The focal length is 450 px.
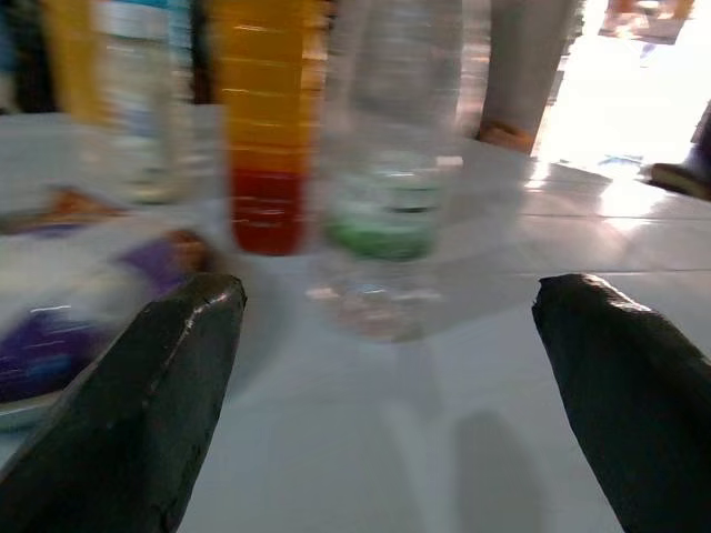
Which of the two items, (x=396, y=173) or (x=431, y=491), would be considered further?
(x=396, y=173)

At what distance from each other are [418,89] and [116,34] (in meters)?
0.240

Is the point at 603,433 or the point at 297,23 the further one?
the point at 297,23

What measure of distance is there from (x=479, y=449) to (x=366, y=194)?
0.118 meters

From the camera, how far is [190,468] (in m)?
0.071

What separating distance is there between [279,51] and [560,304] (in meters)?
0.206

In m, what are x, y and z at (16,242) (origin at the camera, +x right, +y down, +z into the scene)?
(-0.141, -0.009, 0.182)

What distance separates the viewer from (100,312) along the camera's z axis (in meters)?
0.171

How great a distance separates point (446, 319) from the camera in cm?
24.0

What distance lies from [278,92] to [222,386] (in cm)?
19.9

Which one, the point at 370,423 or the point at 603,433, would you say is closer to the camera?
the point at 603,433

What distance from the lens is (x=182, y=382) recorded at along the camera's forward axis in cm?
6.7

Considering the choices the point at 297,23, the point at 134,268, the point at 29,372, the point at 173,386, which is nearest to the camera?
the point at 173,386

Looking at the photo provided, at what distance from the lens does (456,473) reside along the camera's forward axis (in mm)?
162

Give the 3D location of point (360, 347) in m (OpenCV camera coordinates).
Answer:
(0.001, 0.040, 0.216)

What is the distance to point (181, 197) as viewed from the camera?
345mm

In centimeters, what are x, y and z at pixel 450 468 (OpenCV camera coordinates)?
(3.4, 7.5, 16.3)

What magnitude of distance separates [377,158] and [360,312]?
8.3 cm

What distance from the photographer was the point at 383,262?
0.723 ft

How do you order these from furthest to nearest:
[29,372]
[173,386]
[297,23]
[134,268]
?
[297,23] > [134,268] > [29,372] > [173,386]

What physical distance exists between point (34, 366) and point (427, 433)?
0.144 metres

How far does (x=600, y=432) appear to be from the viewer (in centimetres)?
7.6

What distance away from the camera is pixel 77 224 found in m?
0.208
